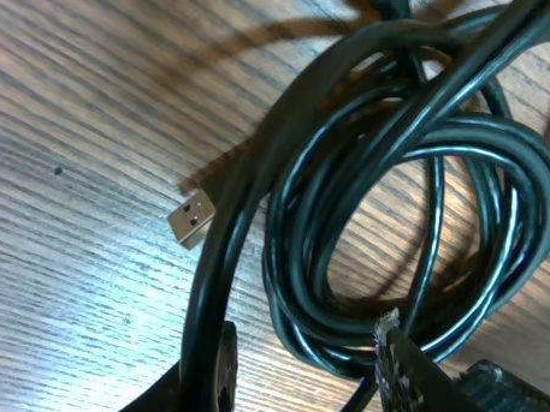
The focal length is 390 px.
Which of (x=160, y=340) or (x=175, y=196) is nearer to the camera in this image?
(x=175, y=196)

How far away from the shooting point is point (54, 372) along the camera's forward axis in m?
0.136

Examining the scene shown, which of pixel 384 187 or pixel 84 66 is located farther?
pixel 384 187

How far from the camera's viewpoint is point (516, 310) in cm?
14.7

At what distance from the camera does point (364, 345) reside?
126mm

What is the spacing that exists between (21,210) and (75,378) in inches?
2.47

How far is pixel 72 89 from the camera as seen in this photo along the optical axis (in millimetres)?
101

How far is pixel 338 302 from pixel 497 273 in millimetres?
53

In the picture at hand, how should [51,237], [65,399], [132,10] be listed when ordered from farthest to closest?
[65,399] → [51,237] → [132,10]

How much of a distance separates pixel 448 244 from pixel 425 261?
1.1 centimetres

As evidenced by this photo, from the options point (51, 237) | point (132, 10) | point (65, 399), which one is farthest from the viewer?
point (65, 399)

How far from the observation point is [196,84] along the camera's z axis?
0.103 meters

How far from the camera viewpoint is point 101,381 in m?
0.140

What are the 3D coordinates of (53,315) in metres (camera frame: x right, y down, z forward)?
(-0.068, 0.034, 0.127)

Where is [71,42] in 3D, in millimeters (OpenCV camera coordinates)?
(-48, -39, 97)

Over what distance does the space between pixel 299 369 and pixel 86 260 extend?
0.275 feet

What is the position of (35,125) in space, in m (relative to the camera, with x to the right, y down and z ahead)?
(-0.060, -0.020, 0.104)

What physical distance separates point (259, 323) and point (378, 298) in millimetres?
43

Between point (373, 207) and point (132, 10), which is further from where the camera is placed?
point (373, 207)

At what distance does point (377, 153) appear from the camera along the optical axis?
8.8 centimetres

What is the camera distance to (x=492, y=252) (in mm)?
119

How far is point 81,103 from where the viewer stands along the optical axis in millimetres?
103
